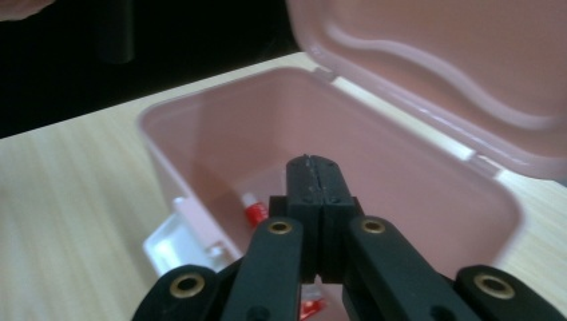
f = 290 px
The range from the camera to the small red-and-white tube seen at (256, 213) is 28.1 cm.
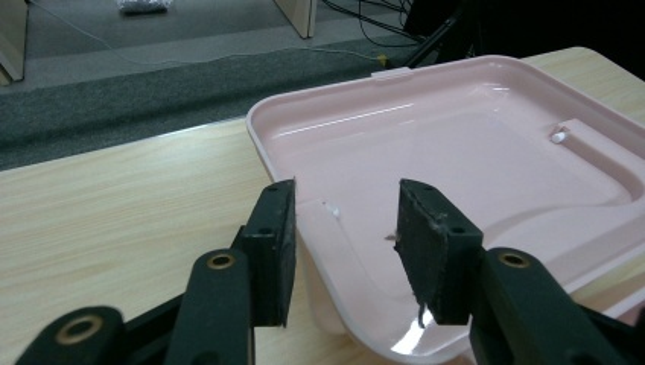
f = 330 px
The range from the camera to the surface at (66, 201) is 25.4 cm.
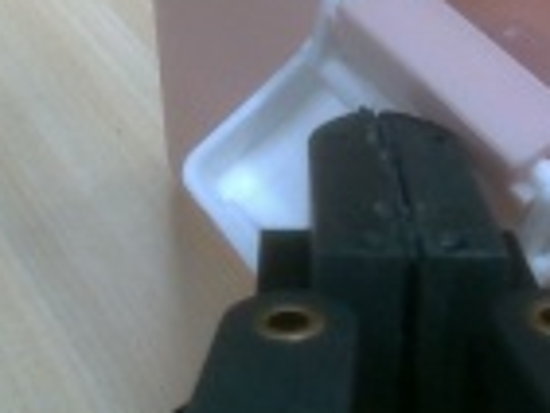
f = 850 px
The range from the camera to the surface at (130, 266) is 23.2 cm.
